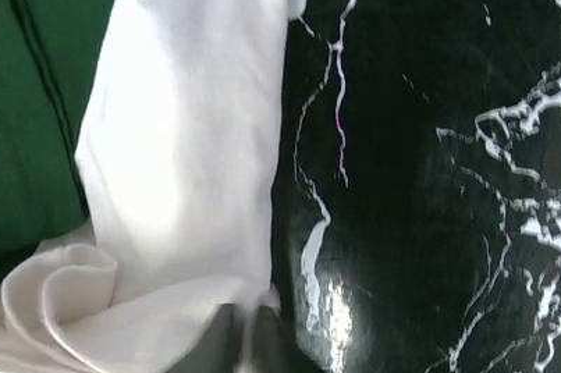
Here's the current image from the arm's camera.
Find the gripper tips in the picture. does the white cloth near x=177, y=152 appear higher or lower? In the picture, the white cloth near x=177, y=152 appears higher than the gripper tips.
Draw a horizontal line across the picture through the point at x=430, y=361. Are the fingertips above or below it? In the picture, the fingertips are above the point at x=430, y=361.
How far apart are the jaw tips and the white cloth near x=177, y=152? 2.3 inches, roughly.
